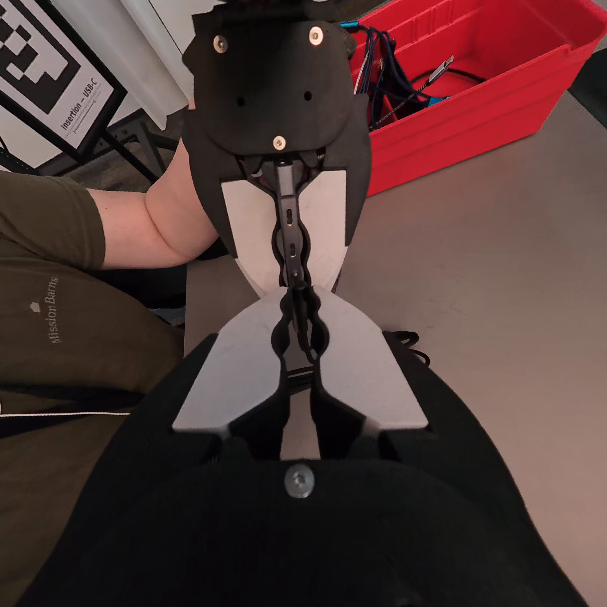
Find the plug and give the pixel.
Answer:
(300,316)

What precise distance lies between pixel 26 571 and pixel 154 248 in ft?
1.06

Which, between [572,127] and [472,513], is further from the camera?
[572,127]

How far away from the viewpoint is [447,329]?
27.1cm

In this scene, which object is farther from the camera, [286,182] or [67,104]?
[67,104]

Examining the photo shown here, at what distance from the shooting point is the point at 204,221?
1.093ft

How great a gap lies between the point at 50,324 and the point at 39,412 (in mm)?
82

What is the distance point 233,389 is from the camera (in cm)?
7.4

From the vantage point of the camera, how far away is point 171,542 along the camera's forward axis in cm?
4.3

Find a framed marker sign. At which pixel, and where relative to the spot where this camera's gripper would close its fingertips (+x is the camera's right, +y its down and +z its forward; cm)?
(48, 74), offset (-54.3, -48.2, 39.9)

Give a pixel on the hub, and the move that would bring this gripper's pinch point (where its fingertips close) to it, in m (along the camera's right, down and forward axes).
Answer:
(290, 222), offset (-0.005, -0.034, -0.016)

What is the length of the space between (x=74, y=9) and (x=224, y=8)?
2730 mm

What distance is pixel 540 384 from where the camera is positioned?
0.756 feet

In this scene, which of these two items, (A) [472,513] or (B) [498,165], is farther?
(B) [498,165]

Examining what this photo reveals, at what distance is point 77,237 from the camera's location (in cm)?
28.9

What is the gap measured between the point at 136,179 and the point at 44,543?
8.011ft

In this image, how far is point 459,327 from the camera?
268 millimetres

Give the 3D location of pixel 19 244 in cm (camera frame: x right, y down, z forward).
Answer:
(-28.4, -5.9, 25.5)

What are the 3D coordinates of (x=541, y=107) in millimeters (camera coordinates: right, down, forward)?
(258, -212, 276)

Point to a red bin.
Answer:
(492,130)

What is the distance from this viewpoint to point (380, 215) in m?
0.35
